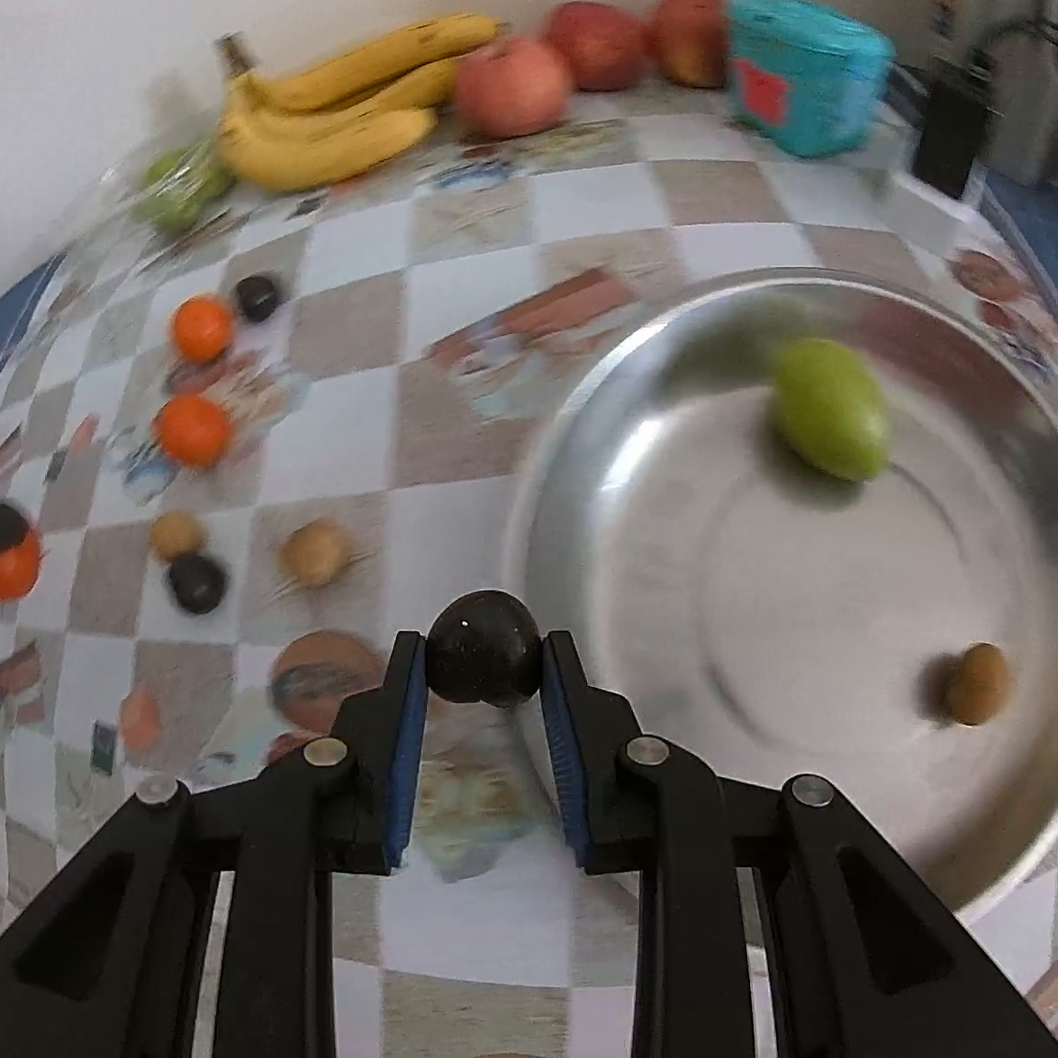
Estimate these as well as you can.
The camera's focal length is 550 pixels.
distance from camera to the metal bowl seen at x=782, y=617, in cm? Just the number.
16.0
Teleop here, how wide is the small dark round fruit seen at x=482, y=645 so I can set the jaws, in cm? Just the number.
2.4
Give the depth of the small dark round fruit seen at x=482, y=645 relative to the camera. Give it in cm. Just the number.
11.0
